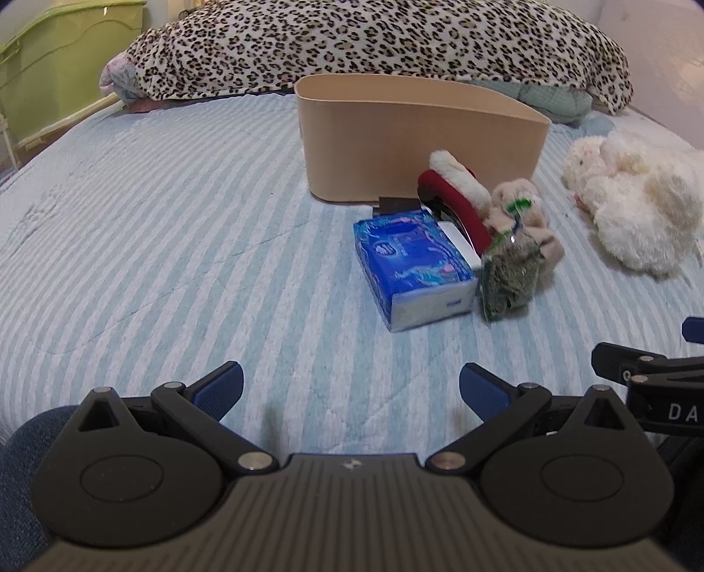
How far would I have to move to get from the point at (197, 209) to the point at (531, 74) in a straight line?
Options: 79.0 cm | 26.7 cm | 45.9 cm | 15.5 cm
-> 79.0 cm
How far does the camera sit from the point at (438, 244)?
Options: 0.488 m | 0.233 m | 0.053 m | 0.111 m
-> 0.233 m
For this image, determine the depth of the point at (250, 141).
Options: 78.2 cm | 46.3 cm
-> 46.3 cm
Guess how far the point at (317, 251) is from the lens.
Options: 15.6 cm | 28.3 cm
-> 28.3 cm
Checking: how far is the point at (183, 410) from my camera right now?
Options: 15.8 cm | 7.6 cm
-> 7.6 cm
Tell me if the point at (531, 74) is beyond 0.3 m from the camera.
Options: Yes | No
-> Yes
